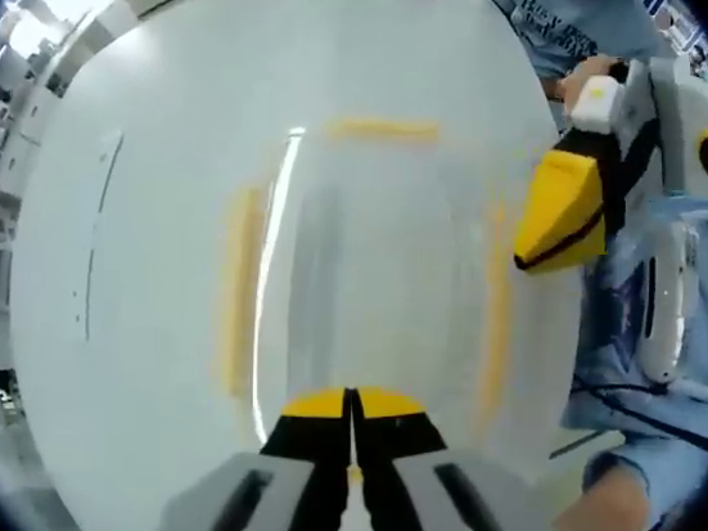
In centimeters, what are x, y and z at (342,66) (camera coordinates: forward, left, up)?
(23.9, 1.1, 21.9)

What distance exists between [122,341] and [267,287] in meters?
0.20

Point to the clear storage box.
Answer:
[365,275]

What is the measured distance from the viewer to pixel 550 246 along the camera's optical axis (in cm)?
8.0

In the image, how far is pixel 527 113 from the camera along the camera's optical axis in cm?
22.2

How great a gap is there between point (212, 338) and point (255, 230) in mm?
104

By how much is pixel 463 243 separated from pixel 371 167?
10.0 cm

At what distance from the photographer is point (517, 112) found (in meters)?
0.22

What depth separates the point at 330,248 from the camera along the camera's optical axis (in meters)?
0.21

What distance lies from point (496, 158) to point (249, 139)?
24.0 centimetres

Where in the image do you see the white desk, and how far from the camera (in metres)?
(149,211), 0.232 metres

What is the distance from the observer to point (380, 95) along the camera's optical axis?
0.23m

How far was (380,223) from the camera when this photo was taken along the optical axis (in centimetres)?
21.5

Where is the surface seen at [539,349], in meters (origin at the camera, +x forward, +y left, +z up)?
(0.194, -0.167, -0.076)

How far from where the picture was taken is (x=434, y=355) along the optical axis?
200 millimetres

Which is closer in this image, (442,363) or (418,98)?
(442,363)

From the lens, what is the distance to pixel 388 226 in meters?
0.21

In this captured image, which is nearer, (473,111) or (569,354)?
(569,354)
